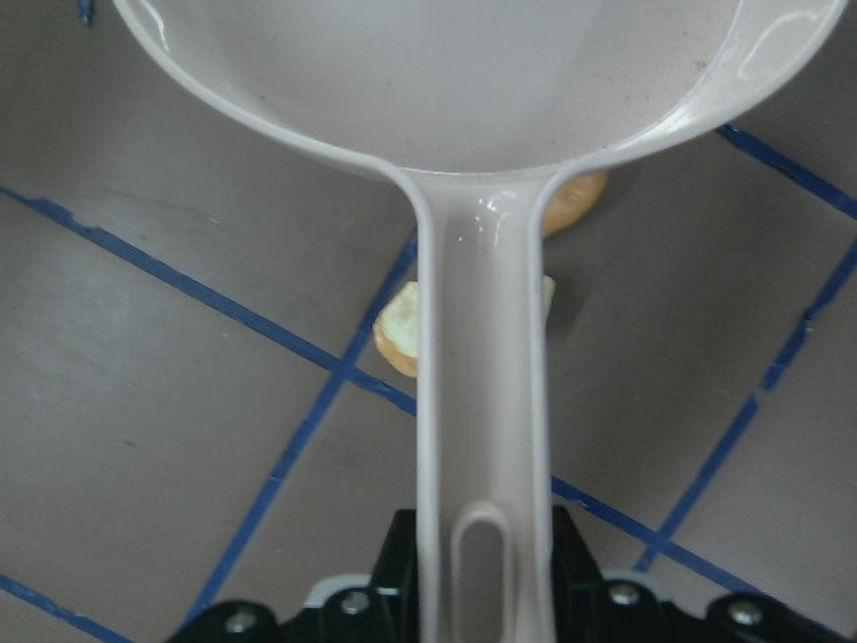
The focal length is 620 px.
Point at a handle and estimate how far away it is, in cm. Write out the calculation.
Pixel: (484, 478)
Edge pixels: (420, 409), (546, 407)
Size in pixels = √((546 - 420)² + (409 - 407)²) = 126 px
Physical size ≈ 3.0 cm
Distance = focal length · physical size / size in pixels = 620 · 3.0 / 126 = 14.8 cm
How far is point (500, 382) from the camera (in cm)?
15.6
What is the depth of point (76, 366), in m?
0.389
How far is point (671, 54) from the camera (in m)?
0.212
